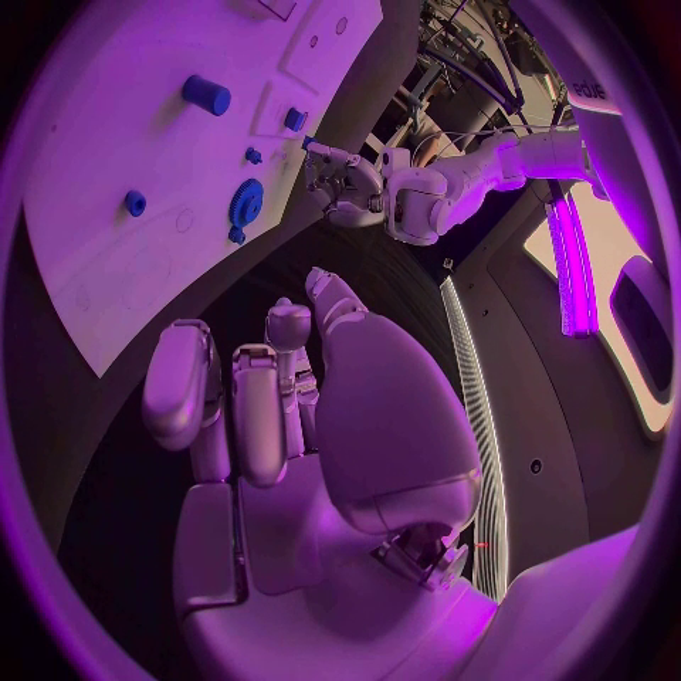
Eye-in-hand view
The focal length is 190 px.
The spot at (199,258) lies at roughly 0.21 m from the camera.
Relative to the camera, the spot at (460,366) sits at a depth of 1.80 m.
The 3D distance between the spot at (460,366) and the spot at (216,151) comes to 2.26 m.
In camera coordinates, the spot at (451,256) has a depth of 2.75 m.
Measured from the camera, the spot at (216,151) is 0.13 m away.
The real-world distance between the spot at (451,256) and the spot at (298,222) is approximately 3.17 m.
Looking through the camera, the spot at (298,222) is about 0.53 m away.
